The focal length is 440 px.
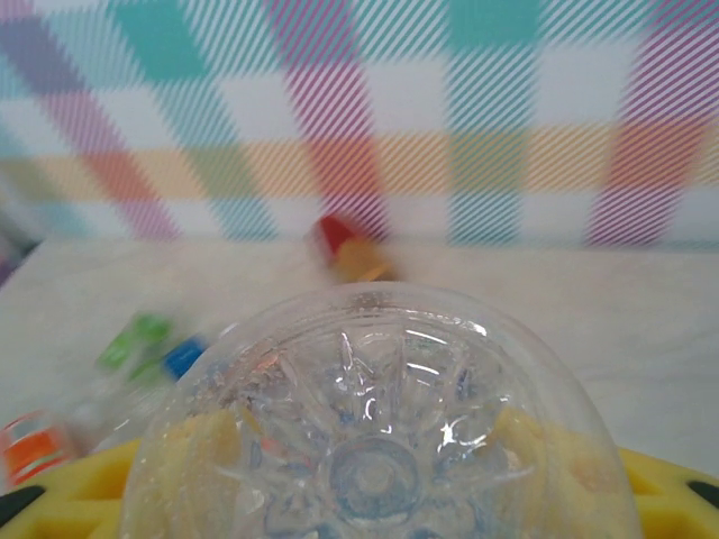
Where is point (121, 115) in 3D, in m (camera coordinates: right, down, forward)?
(-0.300, -0.201, 0.565)

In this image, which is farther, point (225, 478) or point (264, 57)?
point (264, 57)

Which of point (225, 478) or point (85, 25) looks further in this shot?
point (85, 25)

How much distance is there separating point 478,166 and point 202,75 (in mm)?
337

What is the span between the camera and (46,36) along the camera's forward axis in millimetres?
500

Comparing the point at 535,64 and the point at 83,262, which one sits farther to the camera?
the point at 83,262

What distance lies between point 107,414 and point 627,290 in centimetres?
60.8

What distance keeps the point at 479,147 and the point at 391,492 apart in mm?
478

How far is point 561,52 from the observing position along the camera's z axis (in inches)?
16.30

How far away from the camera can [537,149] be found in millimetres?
496

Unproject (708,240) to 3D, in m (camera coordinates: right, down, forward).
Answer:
(0.441, -0.038, 0.544)

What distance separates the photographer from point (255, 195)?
62.9 centimetres

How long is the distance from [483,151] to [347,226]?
0.622 ft

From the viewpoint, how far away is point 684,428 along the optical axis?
0.405 metres

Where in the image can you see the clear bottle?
[378,405]

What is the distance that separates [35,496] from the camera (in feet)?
0.222

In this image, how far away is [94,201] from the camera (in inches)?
27.68

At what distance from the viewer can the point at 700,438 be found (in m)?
0.398
